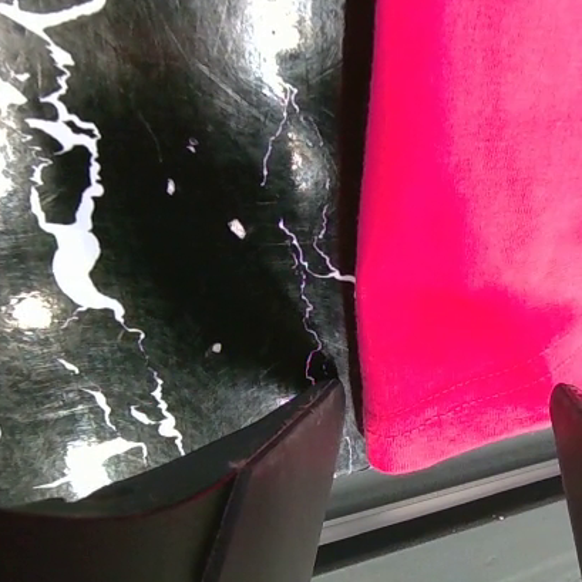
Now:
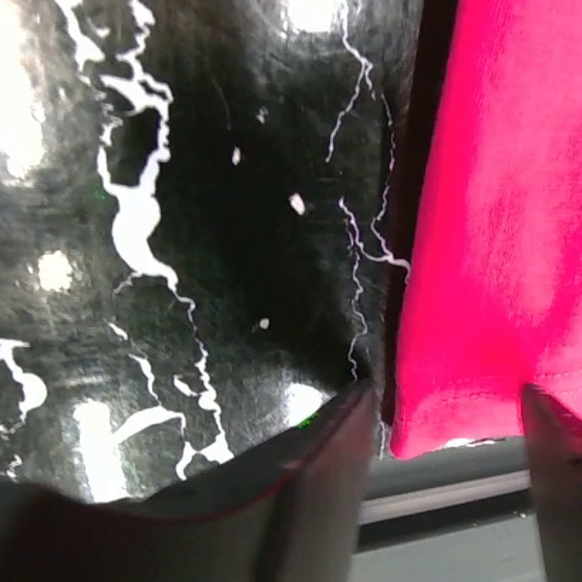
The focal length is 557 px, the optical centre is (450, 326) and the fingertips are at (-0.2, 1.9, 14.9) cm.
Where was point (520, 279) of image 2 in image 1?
[467, 280]
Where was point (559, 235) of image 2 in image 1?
[501, 238]
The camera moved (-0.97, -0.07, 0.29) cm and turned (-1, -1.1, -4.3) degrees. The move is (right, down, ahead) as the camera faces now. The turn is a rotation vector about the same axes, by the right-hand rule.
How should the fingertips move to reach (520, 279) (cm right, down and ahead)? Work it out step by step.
Match in image 1: (467, 280)
Lens distortion: small
With the camera's turn undone = (467, 280) rotated by (1, 1.1, 4.3) degrees = (482, 272)
Shift in x = 482 − 520 = -38 px
Pixels from centre = 482 − 450 = 32 px
Depth = (focal length × move right − pixels from centre × move ahead) / shift = (557 × (-0.97) − 32 × 0.29) / (-38) = (-540.29 − 9.28) / (-38) = -549.57 / (-38) = 14.5 cm
Right of the camera = (x − centre x) × depth / focal length = (520 − 450) × 14.5 / 557 = 1.8 cm
Down from the camera = (y − centre y) × depth / focal length = (279 − 326) × 14.5 / 557 = -1.2 cm
Offset = (right, down, depth) − fingertips = (1.8, -1.2, 14.5) − (-0.2, 1.9, 14.9) = (2.0, -3.1, -0.4) cm
Between the fingers? no
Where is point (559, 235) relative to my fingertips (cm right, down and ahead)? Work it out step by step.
Match in image 1: (501, 238)
Lens distortion: small
With the camera's turn undone = (501, 238) rotated by (1, 1.1, 4.3) degrees = (519, 232)
Shift in x = 519 − 559 = -40 px
Pixels from centre = 519 − 450 = 69 px
Depth = (focal length × move right − pixels from centre × move ahead) / shift = (557 × (-0.97) − 69 × 0.29) / (-40) = (-540.29 − 20.01) / (-40) = -560.3 / (-40) = 14.0 cm
Right of the camera = (x − centre x) × depth / focal length = (559 − 450) × 14.0 / 557 = 2.7 cm
Down from the camera = (y − centre y) × depth / focal length = (235 − 326) × 14.0 / 557 = -2.3 cm
Offset = (right, down, depth) − fingertips = (2.7, -2.3, 14.0) − (-0.2, 1.9, 14.9) = (2.9, -4.2, -0.9) cm
Between the fingers? no
